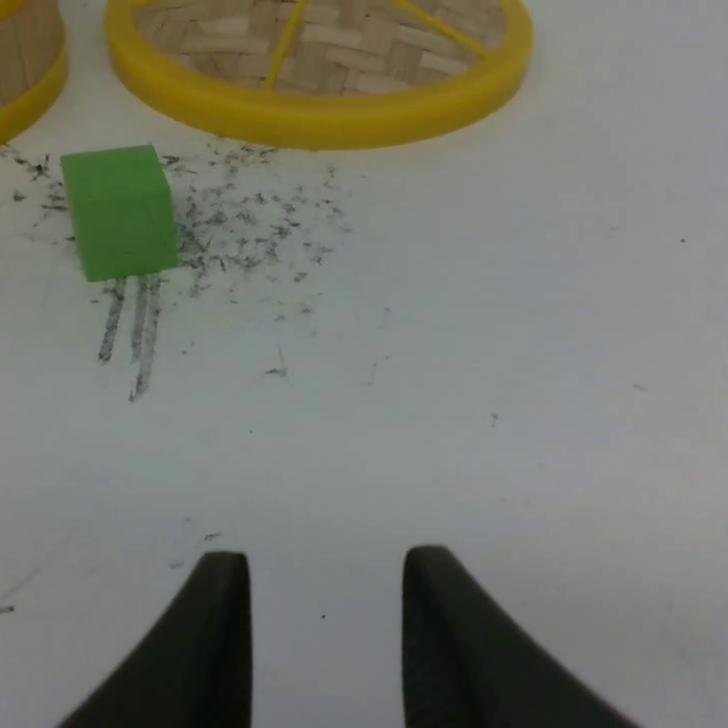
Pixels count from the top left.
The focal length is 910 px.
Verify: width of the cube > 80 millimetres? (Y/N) N
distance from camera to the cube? In this image, the depth of the cube is roughly 330 millimetres.
